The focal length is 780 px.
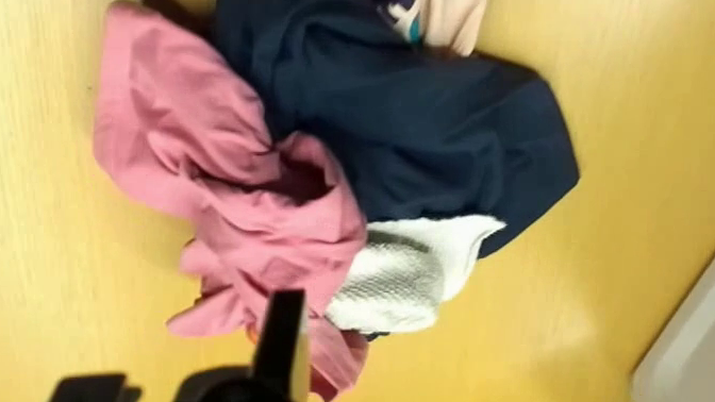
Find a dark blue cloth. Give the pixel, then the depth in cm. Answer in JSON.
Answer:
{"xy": [404, 118], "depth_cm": 50.5}

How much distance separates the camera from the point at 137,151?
53.3 cm

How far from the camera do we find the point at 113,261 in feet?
2.10

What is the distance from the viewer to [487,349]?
677mm

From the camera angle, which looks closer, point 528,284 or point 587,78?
point 587,78

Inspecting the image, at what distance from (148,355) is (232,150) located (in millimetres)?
284

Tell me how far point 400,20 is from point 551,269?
257 millimetres

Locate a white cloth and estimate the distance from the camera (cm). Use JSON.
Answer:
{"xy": [395, 275], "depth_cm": 53.8}

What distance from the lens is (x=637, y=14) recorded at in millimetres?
540

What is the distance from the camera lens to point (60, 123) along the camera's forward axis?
0.58 meters

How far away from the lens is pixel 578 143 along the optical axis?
58.5 cm

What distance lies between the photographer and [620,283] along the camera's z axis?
0.64 m

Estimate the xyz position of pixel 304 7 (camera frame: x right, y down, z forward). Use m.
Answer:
(-0.031, -0.115, 0.473)

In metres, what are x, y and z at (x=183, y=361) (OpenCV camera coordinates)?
(-0.154, 0.142, 0.691)

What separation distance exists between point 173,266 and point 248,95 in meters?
0.21

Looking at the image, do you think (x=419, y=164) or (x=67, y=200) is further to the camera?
(x=67, y=200)

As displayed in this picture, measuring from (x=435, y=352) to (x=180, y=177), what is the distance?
11.38 inches

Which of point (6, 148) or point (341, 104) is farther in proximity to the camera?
point (6, 148)

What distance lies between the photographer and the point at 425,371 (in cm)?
69.1

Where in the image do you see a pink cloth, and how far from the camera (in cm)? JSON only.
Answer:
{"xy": [214, 150], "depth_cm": 48.4}
